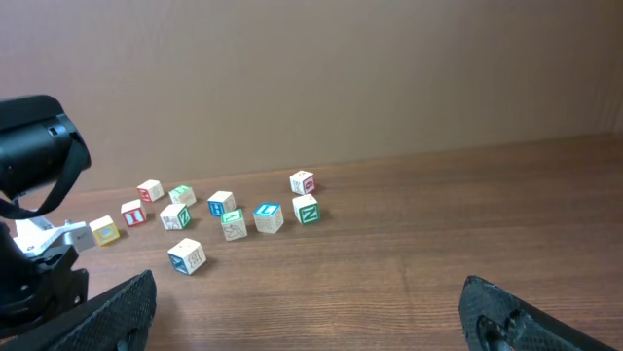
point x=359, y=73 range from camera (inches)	22.0
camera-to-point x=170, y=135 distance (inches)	24.7
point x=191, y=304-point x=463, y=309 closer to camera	point x=463, y=309
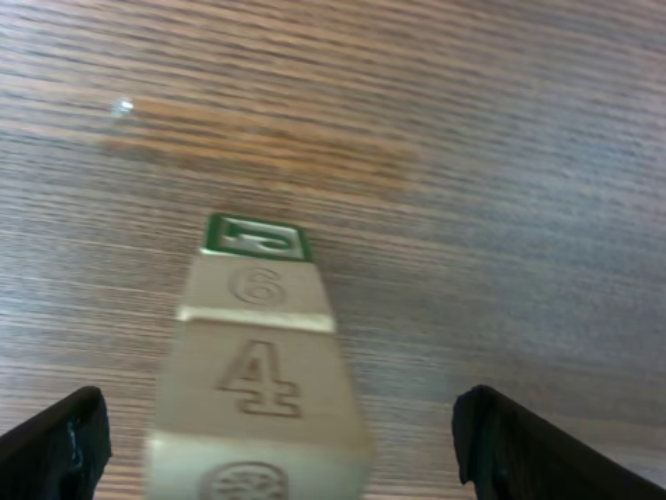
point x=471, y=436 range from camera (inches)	3.9
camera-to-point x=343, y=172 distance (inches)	5.5
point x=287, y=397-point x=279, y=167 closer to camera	point x=287, y=397
